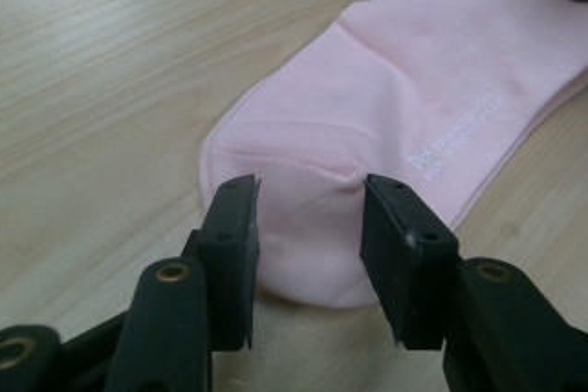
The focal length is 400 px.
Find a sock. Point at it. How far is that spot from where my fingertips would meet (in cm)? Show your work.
Where the fingertips would meet: at (307, 209), depth ≈ 11.4 cm
Sock: at (411, 98), depth ≈ 14.5 cm
Forward = object depth - fingertip depth = 14.5 - 11.4 = 3.1 cm
Right of the fingertips ≈ 4.1 cm
Down from the fingertips ≈ -3.9 cm
Straight-line distance = sqrt(forward^2 + right^2 + down^2) = sqrt(3.1^2 + 4.1^2 + (-3.9)^2) = 6.5 cm
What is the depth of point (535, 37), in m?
0.164
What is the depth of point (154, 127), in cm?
13.5
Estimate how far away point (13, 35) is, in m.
0.146
